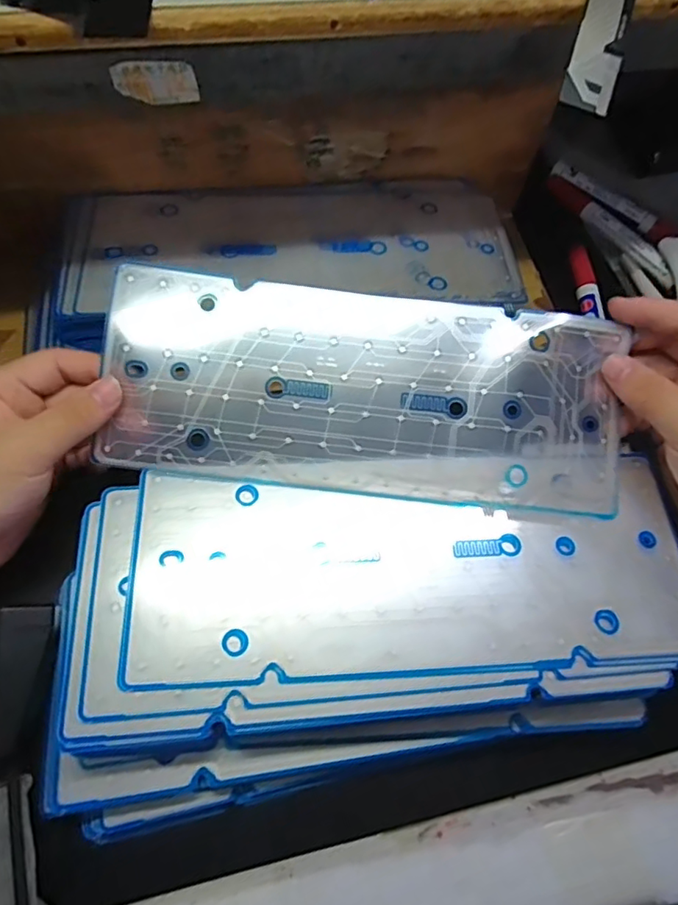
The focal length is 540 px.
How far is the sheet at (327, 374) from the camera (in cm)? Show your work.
Edges: (103, 364), (619, 425)
Physical size: about 28.2 cm
Size in the image = sqrt((619 - 103)^2 + (425 - 364)^2) = 520 px
Depth = focal length * physical size / size in the image = 540 * 28.2 / 520 = 29.3 cm
